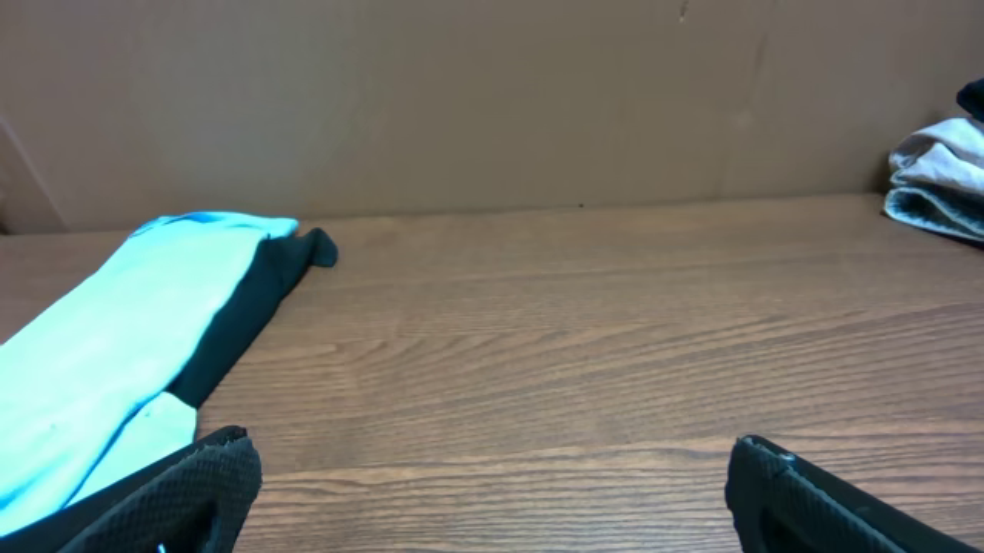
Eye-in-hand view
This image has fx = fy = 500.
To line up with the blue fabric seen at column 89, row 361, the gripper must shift left.
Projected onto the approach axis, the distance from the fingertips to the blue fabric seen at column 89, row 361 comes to 22 centimetres.
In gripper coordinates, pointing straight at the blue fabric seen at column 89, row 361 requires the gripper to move down.
